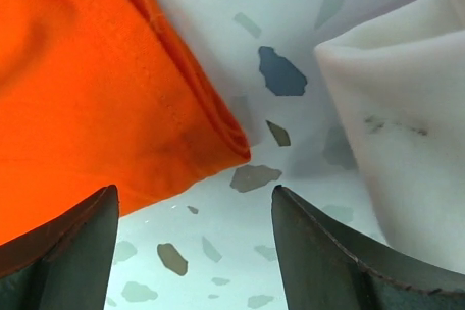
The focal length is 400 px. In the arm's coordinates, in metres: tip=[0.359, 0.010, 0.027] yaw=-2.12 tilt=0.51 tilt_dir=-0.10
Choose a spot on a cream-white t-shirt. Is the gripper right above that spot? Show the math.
Cream-white t-shirt: pixel (414, 100)
Where the gripper would land: (203, 176)
Gap right in the image: about 0.059 m
Gap up in the image: about 0.050 m
Image right, in the arm's axes = (cos(yaw), sin(yaw)) = (cos(-2.12), sin(-2.12)) = (-0.522, -0.853)
Image up, in the arm's axes = (-sin(yaw), cos(yaw)) = (0.853, -0.522)
Move = gap right * image right + gap up * image up = 0.059 * (-0.522, -0.853) + 0.050 * (0.853, -0.522) = (0.012, -0.076) m
Goal = tip + move = (0.359, 0.010) + (0.012, -0.076) = (0.371, -0.066) m
Length of the move = sqrt(0.012^2 + (-0.076)^2) = 0.077 m
Lined up (within 0.02 m)? 0.077 >= 0.02, so no
